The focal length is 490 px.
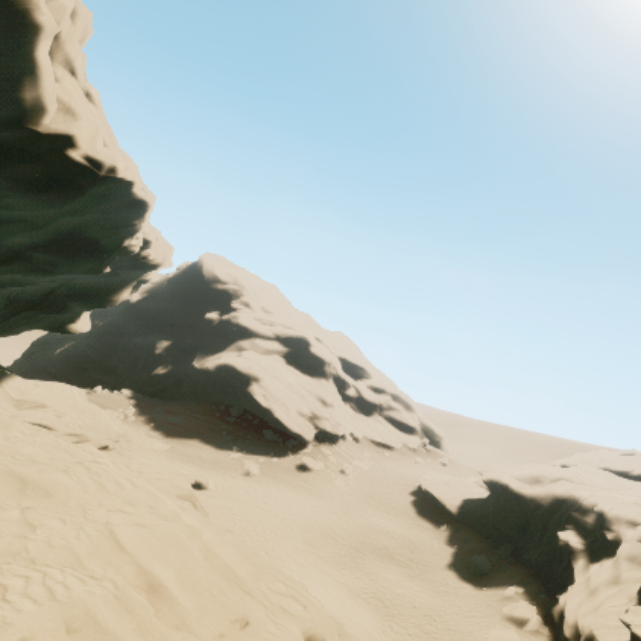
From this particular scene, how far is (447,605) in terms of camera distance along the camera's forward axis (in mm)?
26110

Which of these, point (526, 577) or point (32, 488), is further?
point (526, 577)

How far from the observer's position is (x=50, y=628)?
622cm

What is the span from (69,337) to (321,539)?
4958 centimetres

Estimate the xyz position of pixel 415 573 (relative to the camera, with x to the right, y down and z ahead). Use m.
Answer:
(6.16, 16.17, 29.71)

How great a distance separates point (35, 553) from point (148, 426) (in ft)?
137

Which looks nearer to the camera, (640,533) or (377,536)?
(640,533)

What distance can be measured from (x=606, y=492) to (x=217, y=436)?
33001 millimetres

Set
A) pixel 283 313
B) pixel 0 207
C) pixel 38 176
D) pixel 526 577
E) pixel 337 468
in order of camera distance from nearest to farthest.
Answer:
pixel 38 176 → pixel 0 207 → pixel 526 577 → pixel 337 468 → pixel 283 313

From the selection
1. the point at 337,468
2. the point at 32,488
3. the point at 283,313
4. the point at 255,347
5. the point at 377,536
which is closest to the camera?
the point at 32,488

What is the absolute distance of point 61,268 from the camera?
16.2 meters

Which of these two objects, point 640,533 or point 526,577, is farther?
point 526,577

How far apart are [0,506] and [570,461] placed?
46.2 meters

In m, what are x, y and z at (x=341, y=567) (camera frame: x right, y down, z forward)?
(1.37, 14.76, 28.36)

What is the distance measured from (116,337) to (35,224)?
52.7m

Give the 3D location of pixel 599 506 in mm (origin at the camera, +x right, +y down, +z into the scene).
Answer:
(16813, 11240, 26832)

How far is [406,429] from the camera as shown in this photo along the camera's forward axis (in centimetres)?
6245

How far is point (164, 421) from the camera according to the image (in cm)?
4810

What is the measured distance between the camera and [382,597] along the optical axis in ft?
84.6

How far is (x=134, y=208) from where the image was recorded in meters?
13.9

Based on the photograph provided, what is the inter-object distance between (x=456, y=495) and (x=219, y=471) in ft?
64.7

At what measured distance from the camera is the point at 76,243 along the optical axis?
581 inches

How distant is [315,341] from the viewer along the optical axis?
60301 mm
